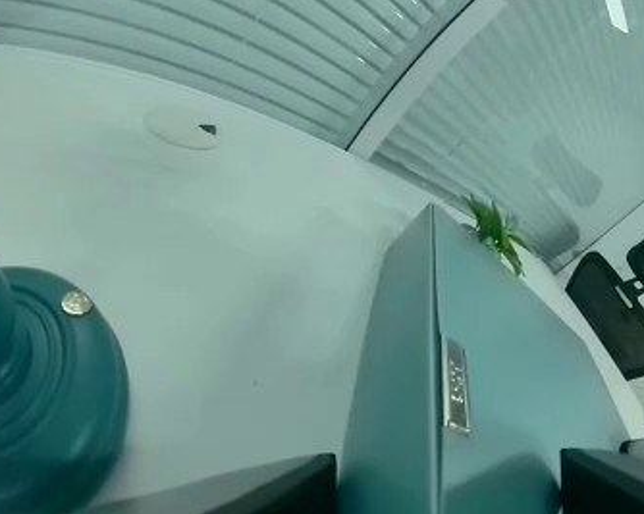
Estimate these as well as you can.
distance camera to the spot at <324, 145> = 14 inches
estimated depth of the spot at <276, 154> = 11 inches
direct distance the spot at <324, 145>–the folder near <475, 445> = 13 inches
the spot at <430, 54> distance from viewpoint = 11 inches
